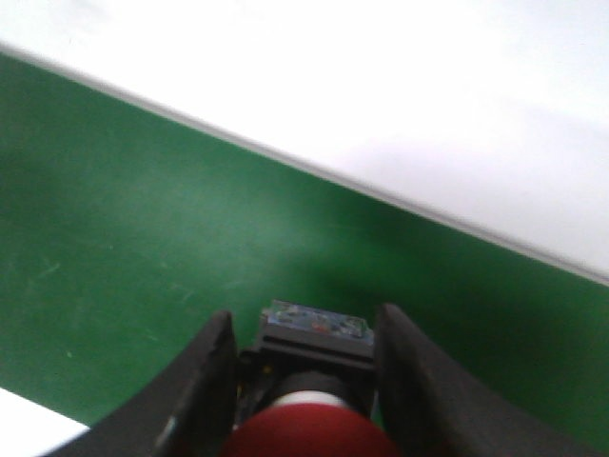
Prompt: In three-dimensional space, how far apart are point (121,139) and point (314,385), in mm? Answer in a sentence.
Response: distance from point (121,139) to point (314,385) is roughly 166 mm

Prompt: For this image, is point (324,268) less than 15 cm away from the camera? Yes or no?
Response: no

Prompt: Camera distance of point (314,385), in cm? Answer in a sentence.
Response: Along the camera's viewing axis, point (314,385) is 9.6 cm out.

